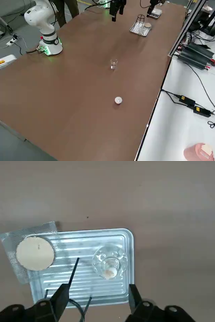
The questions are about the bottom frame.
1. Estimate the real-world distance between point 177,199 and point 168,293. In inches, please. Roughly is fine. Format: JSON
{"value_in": 10}
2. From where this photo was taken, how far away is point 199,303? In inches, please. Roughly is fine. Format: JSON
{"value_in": 15}
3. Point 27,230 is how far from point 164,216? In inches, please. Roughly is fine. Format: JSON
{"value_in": 13}
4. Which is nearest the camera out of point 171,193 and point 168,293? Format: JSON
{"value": "point 171,193"}
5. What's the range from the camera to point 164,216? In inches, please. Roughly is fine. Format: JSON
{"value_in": 13}
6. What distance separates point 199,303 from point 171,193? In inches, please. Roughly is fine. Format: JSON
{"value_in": 13}
